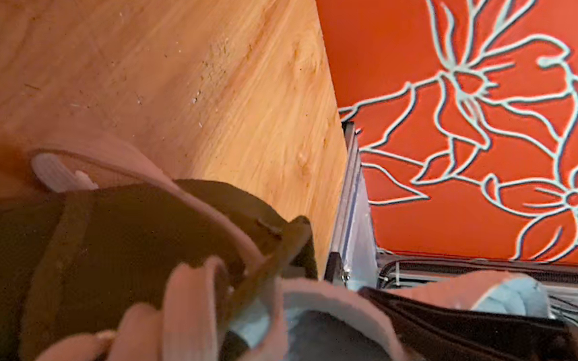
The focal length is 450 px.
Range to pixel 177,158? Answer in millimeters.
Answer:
It's about 235 millimeters away.
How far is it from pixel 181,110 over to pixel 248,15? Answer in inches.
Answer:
That's roughly 4.8 inches.
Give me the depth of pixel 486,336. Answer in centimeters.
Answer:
Approximately 22.5 centimeters.
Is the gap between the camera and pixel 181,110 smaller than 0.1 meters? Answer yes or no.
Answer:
no
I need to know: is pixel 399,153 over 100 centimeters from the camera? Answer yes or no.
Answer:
no
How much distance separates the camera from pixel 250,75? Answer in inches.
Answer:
Close to 13.0 inches.
